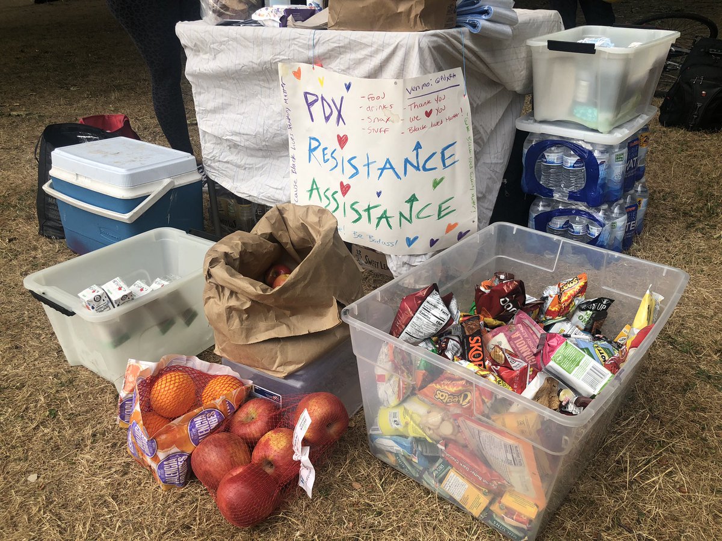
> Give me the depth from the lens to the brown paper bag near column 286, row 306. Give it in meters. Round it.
1.40 m.
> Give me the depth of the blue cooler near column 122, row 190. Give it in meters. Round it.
1.84 m.
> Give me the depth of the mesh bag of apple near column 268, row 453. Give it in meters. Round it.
1.33 m.
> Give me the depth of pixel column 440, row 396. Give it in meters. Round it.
1.24 m.
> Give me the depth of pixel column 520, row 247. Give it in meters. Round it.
1.62 m.
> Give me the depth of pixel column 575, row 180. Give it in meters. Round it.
1.87 m.
